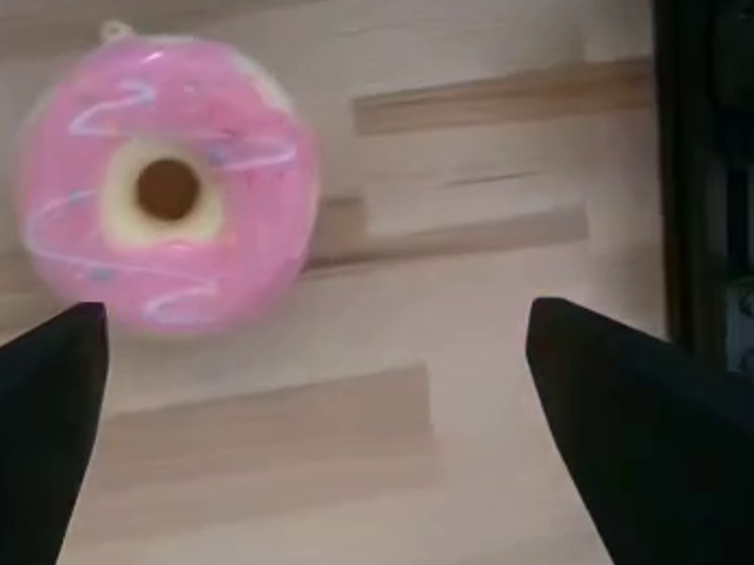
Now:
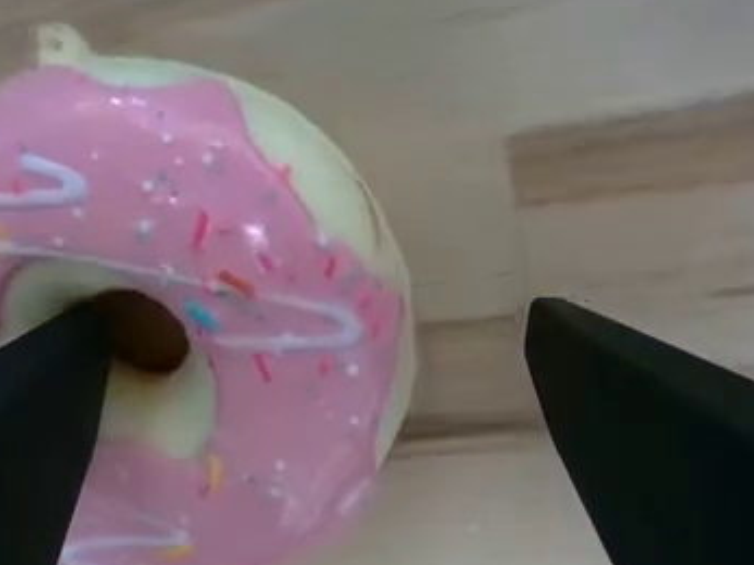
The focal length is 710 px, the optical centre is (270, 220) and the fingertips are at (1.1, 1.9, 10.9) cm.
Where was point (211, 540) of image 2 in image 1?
[228, 284]
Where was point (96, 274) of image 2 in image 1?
[156, 146]
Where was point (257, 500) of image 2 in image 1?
[251, 254]
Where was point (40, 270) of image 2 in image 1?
[127, 146]
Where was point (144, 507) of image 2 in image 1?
[190, 271]
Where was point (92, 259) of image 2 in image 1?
[158, 132]
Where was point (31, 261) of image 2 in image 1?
[124, 140]
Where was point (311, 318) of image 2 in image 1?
[271, 148]
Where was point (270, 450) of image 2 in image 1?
[255, 223]
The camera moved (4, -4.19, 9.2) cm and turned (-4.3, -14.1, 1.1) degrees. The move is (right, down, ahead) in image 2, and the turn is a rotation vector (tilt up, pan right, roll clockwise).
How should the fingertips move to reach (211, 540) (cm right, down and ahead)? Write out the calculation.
Match in image 1: (228, 284)
Lens distortion: small
Corrected for the turn = (228, 284) rotated by (4.3, 14.1, -1.1) degrees = (405, 230)
Disparity in y = 230 - 540 = -310 px
Pixels from centre = 230 - 220 = 10 px
Depth = (focal length · move down - pixels from centre · move ahead) / disparity = (710 · (-4.19) - 10 · 9.2) / (-310) = (-2974.9 - 92) / (-310) = -3066.9 / (-310) = 9.9 cm
Right of the camera = (x - centre x) · depth / focal length = (211 - 270) · 9.9 / 710 = -0.8 cm
Down from the camera = (y - centre y) · depth / focal length = (540 - 220) · 9.9 / 710 = 4.5 cm
Offset = (right, down, depth) - fingertips = (-0.8, 4.5, 9.9) - (1.1, 1.9, 10.9) = (-1.9, 2.6, -1.0) cm
Between the fingers? no
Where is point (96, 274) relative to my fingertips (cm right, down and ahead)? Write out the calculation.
Match in image 1: (156, 146)
Lens distortion: small
Corrected for the turn = (156, 146) rotated by (4.3, 14.1, -1.1) degrees = (330, 93)
Disparity in x = 330 - 96 = 234 px
Pixels from centre = 330 - 270 = 60 px
Depth = (focal length · move right - pixels from centre · move ahead) / disparity = (710 · 4 - 60 · 9.2) / 234 = (2840 - 552) / 234 = 2288 / 234 = 9.8 cm
Right of the camera = (x - centre x) · depth / focal length = (96 - 270) · 9.8 / 710 = -2.4 cm
Down from the camera = (y - centre y) · depth / focal length = (274 - 220) · 9.8 / 710 = 0.7 cm
Offset = (right, down, depth) - fingertips = (-2.4, 0.7, 9.8) - (1.1, 1.9, 10.9) = (-3.5, -1.2, -1.1) cm
Between the fingers? maybe
